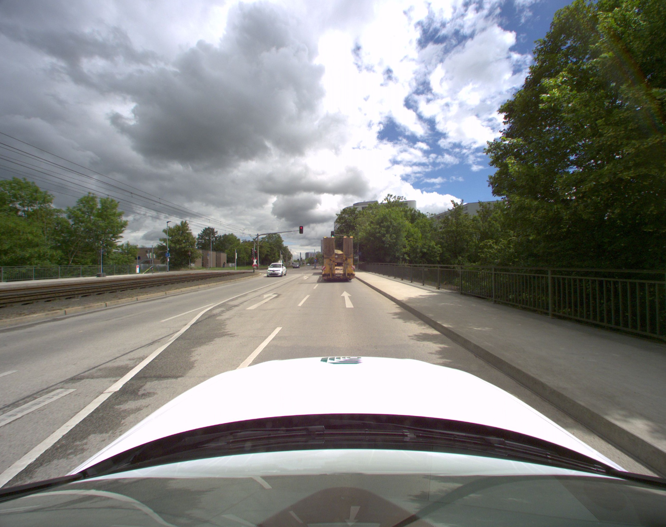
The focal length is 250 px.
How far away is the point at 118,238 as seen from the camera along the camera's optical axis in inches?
1261

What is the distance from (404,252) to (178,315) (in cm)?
3207

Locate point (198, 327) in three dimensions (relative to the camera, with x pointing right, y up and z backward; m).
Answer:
(-3.40, -1.58, -6.10)

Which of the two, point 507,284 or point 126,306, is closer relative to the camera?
point 507,284

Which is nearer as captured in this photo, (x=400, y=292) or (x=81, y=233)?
(x=400, y=292)

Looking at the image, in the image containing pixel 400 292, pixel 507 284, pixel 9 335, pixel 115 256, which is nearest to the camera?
pixel 9 335

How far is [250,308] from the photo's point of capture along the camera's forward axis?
340 inches

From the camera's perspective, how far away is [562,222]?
19.4 ft

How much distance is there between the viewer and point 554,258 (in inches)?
261

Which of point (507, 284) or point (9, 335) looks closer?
point (9, 335)

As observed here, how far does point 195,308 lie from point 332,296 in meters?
5.35

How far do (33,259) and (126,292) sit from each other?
19043 mm

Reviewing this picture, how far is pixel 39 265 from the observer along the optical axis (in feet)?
73.5

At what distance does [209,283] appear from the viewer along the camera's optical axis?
18067 mm

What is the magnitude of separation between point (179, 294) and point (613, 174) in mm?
15862

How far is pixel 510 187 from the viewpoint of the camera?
745 cm

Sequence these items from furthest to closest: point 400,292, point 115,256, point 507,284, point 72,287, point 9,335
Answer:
point 115,256 → point 72,287 → point 400,292 → point 507,284 → point 9,335

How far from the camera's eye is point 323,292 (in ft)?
42.5

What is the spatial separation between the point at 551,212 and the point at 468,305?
321cm

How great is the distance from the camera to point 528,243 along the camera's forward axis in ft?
26.4

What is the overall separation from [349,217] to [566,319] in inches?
2027

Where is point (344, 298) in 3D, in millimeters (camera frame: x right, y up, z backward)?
(270, -1527, -10451)

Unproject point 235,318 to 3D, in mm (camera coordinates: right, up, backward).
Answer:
(-2930, -1593, -7122)
